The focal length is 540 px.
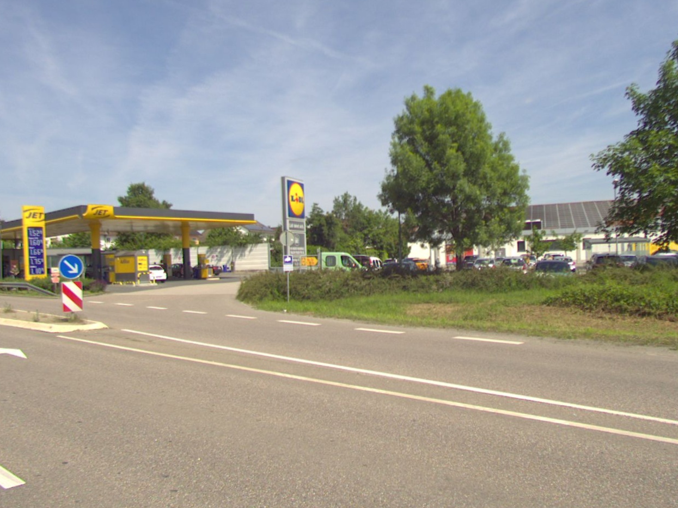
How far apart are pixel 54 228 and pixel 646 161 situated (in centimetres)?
4442

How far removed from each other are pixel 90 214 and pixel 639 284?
1441 inches

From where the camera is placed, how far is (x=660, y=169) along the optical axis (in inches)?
694

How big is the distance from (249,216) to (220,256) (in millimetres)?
17134

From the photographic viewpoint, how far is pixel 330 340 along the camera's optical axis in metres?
11.3

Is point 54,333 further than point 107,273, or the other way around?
point 107,273

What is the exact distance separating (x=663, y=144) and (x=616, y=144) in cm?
155

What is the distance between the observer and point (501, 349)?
945cm

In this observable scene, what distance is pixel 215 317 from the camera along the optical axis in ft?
57.7

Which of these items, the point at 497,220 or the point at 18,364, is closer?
the point at 18,364

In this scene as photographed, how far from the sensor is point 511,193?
2070cm

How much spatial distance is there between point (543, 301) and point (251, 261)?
174 feet

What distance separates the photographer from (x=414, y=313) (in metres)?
17.4

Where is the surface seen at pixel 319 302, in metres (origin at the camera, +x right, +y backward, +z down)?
(-0.73, -20.85, 1.83)

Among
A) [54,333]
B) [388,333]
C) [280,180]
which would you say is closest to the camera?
[388,333]

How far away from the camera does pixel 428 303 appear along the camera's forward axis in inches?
720

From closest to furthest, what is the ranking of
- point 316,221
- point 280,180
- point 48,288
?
point 280,180 → point 48,288 → point 316,221

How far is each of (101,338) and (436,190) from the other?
12.1m

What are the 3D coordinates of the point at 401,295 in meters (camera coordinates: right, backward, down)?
(2.28, -19.84, 1.50)

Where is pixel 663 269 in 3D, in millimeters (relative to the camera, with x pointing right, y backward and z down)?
(10724, -17750, 509)

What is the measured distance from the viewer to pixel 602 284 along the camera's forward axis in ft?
58.7

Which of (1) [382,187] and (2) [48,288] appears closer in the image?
(1) [382,187]

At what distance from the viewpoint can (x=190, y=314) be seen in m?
19.3
